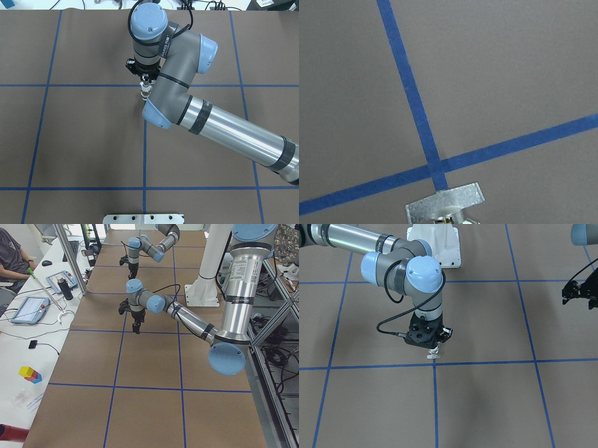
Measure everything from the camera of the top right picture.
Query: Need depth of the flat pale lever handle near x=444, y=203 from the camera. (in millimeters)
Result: about 230 mm
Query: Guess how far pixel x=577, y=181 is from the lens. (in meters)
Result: about 0.276 m
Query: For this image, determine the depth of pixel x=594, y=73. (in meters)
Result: about 0.280 m
